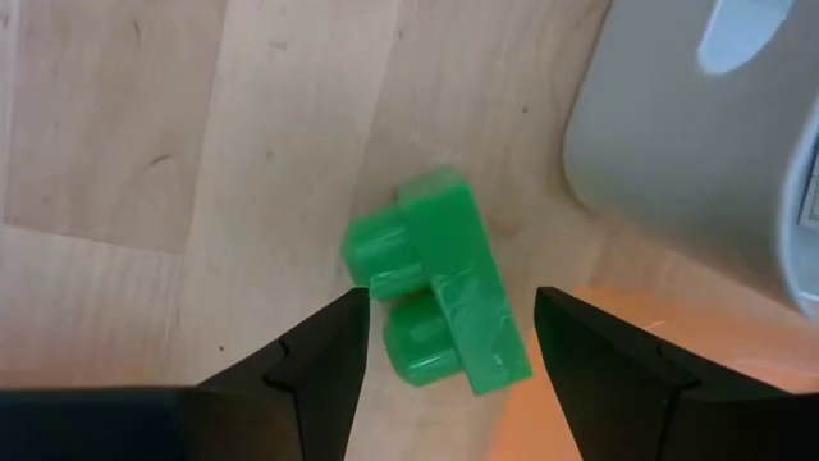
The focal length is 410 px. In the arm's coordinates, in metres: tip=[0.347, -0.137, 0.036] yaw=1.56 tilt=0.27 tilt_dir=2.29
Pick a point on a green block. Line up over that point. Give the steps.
Green block: pixel (442, 288)
Spot straight below the gripper: (446, 297)
Gap right in the picture ≈ -0.001 m
Gap up in the picture ≈ 0.003 m
Picture right, in the arm's axes = (cos(yaw), sin(yaw)) = (cos(1.56), sin(1.56)) = (0.011, 1.000)
Picture up, in the arm's axes = (-sin(yaw), cos(yaw)) = (-1.000, 0.011)
Move = gap right · picture right + gap up · picture up = -0.001 · (0.011, 1.000) + 0.003 · (-1.000, 0.011) = (-0.003, -0.001) m
New position = tip + move = (0.347, -0.137) + (-0.003, -0.001) = (0.344, -0.138) m
Distance to move = √((-0.003)² + (-0.001)²) = 0.003 m
Lined up before the move (within 0.02 m)? 0.003 < 0.02, so yes
